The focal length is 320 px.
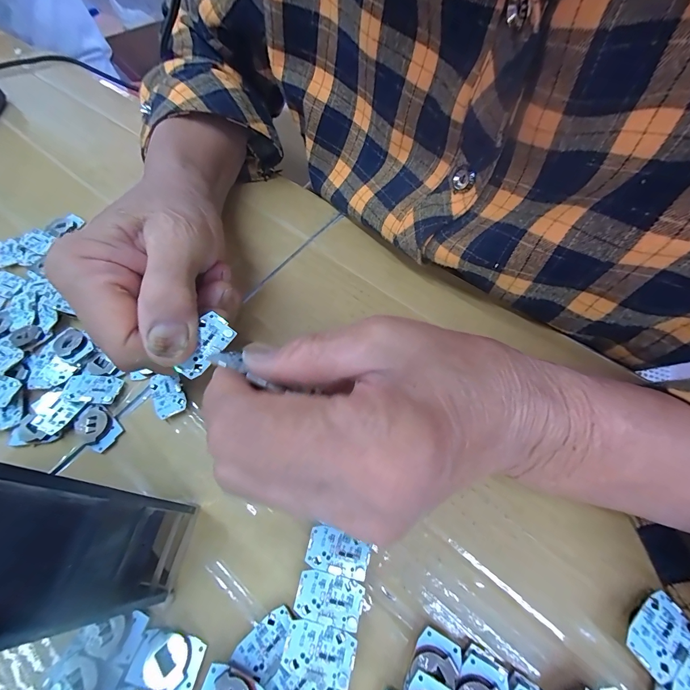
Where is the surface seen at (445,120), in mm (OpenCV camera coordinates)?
(55, -124, 174)

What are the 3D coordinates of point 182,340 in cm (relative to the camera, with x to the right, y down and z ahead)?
(-7.0, -0.2, 13.6)

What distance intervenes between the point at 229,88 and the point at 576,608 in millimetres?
374

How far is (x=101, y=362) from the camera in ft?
0.655

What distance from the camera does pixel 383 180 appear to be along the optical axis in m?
0.226

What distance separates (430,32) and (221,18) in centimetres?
16.9

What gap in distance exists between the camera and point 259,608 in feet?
0.483

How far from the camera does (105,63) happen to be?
712 mm

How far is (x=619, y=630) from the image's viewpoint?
0.453ft

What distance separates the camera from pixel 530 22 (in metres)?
0.116

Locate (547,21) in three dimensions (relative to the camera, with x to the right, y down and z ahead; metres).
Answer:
(0.074, -0.119, 0.116)

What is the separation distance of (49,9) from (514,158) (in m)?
0.950

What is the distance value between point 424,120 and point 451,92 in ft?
0.081

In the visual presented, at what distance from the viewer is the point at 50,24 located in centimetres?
60.7

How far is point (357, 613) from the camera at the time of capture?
0.138m

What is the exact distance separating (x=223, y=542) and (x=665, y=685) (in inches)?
7.58

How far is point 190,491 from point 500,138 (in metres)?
0.242

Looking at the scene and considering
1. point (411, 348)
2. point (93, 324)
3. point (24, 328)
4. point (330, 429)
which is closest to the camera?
point (330, 429)

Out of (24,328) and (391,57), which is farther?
(24,328)

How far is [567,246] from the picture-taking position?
0.144 meters

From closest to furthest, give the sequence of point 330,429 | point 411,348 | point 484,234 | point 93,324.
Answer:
1. point 330,429
2. point 411,348
3. point 93,324
4. point 484,234

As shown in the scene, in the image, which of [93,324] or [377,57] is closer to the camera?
[93,324]
